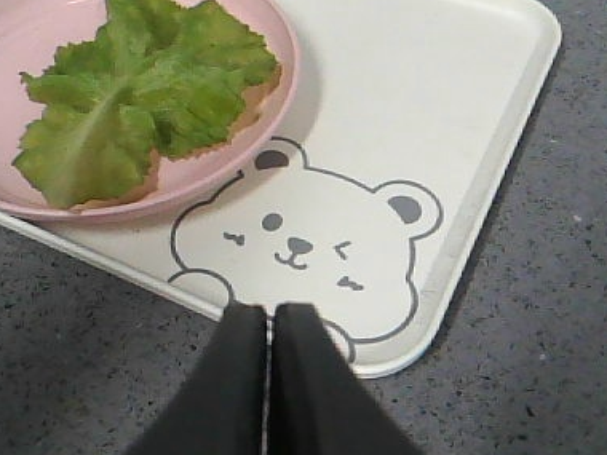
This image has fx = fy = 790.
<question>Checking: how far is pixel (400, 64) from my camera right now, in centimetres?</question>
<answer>43.8 centimetres</answer>
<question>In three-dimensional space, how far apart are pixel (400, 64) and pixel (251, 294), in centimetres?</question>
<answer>16.9 centimetres</answer>
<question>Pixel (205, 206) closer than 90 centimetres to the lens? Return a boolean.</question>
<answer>True</answer>
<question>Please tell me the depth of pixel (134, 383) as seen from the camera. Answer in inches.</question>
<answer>12.7 inches</answer>
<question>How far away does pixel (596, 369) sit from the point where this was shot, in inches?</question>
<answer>12.9 inches</answer>
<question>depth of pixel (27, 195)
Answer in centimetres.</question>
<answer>36.6 centimetres</answer>
